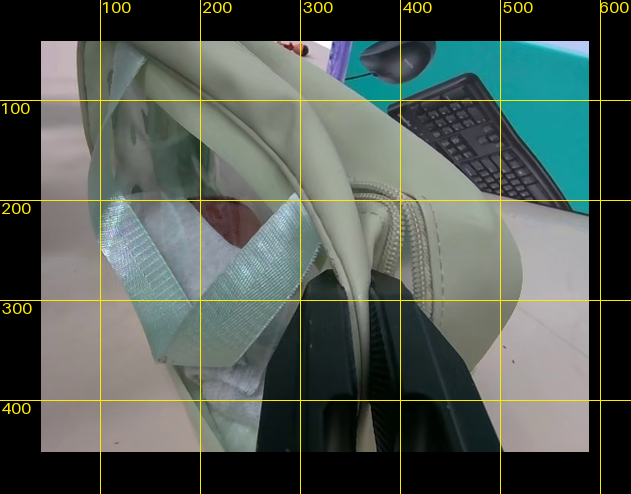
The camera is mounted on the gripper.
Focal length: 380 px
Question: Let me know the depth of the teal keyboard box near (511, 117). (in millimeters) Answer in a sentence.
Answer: I'd estimate 401 millimetres.

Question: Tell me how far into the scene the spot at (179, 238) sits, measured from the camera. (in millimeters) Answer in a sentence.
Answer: The depth is 177 millimetres.

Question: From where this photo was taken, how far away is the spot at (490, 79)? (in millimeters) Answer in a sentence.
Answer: It's about 380 millimetres away.

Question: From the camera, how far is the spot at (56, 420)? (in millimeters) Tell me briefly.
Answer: About 176 millimetres.

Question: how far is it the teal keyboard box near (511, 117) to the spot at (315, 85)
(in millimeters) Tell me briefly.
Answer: Best guess: 346 millimetres.

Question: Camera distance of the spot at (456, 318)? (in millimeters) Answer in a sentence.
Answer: The spot at (456, 318) sits about 107 millimetres away.

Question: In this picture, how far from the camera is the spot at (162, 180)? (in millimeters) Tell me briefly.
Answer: 188 millimetres, roughly.

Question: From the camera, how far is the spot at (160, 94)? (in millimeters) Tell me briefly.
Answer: Maybe 137 millimetres.

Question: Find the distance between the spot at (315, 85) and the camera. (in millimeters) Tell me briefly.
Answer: Maybe 137 millimetres.

